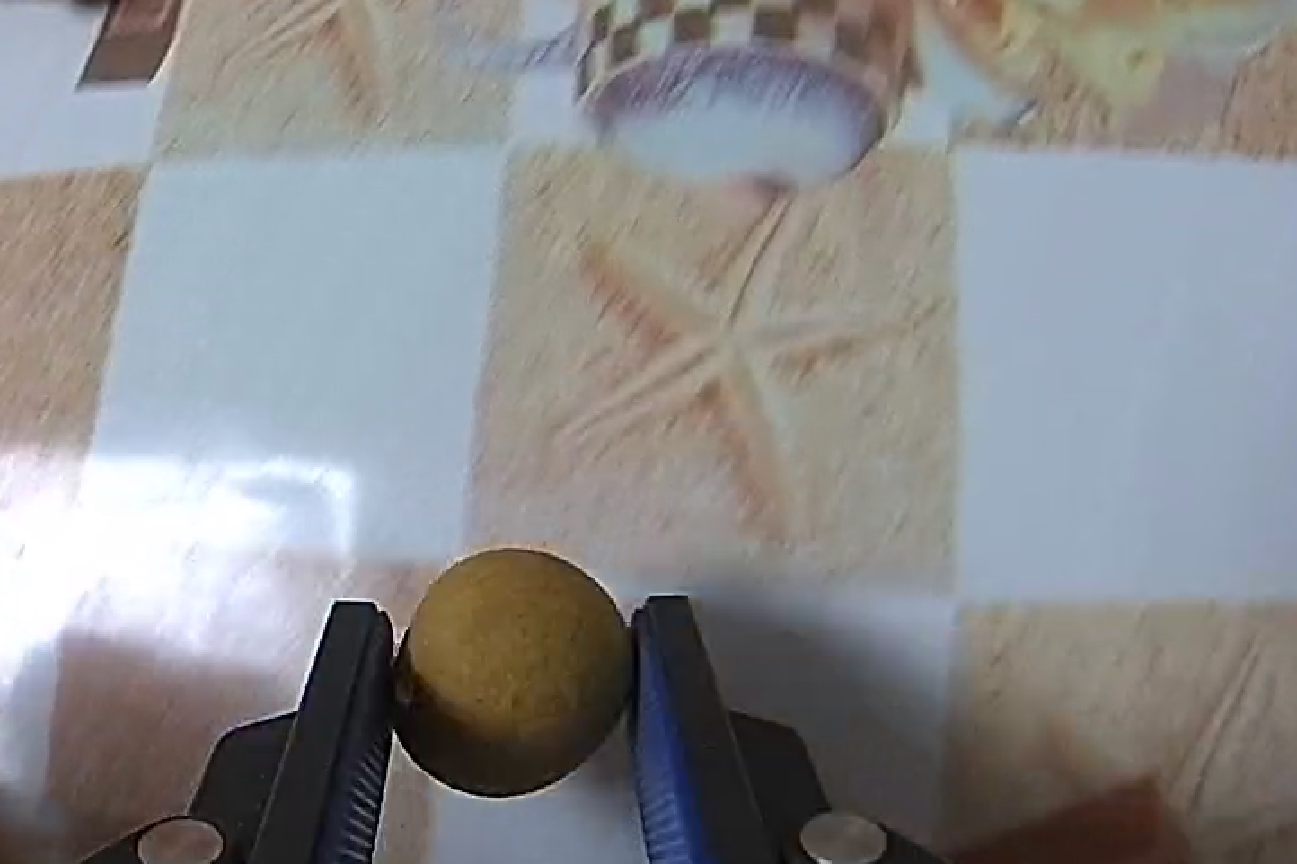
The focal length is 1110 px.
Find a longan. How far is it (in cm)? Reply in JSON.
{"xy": [512, 696], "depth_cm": 10.1}
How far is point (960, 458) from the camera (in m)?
0.14
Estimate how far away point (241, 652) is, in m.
0.15
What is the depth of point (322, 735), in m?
0.09
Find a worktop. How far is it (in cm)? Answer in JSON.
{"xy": [1161, 388], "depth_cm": 12.9}
